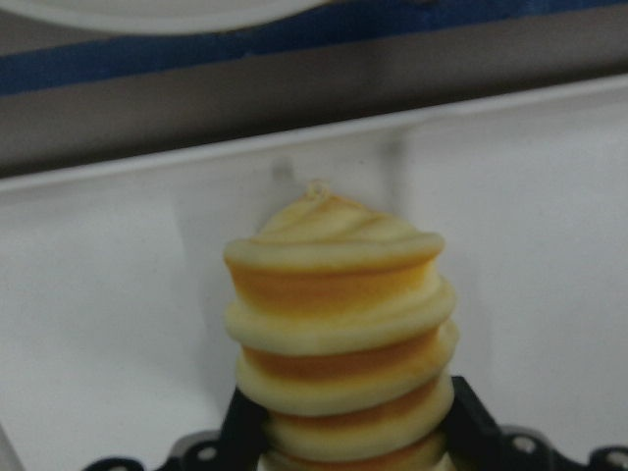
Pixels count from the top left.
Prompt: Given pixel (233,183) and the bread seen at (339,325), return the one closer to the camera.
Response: The bread seen at (339,325) is the nearer one.

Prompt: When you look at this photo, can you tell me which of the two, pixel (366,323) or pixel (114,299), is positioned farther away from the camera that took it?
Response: pixel (114,299)

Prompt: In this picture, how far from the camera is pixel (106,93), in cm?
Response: Around 12.3 centimetres.

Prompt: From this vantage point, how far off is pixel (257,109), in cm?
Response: Estimated at 12.7 centimetres.

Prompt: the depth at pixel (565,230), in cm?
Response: I'd say 14.5 centimetres.

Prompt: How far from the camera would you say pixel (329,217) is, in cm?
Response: About 11.5 centimetres from the camera.

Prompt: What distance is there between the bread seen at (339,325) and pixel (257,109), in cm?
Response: It comes to 6.4 centimetres.

